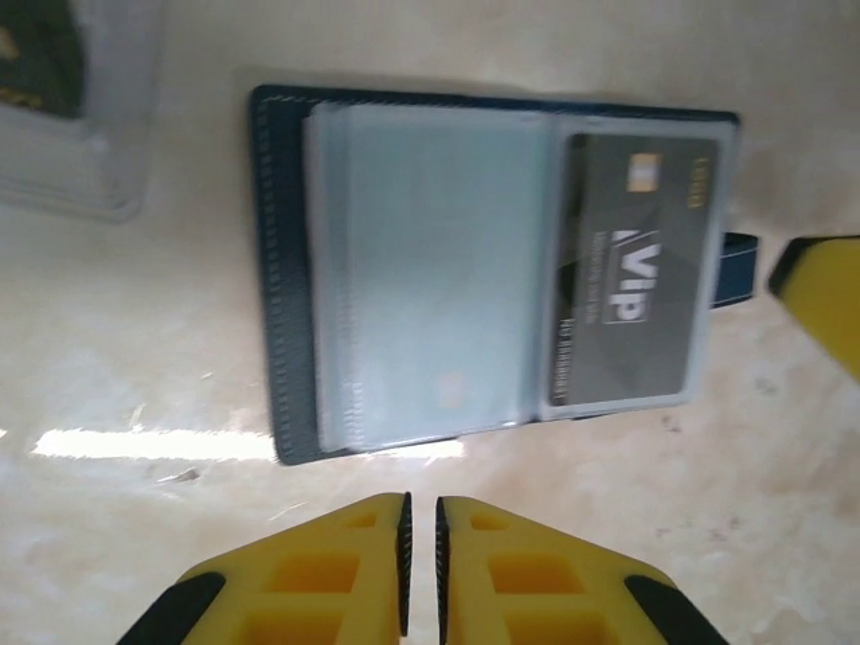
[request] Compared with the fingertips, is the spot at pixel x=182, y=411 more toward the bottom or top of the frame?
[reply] top
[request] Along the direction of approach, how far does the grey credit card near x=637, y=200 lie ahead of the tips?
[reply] about 9.4 cm
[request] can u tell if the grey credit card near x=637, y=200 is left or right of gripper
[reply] right
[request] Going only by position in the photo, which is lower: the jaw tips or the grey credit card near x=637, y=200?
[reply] the jaw tips
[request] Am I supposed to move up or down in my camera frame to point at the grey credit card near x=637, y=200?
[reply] up
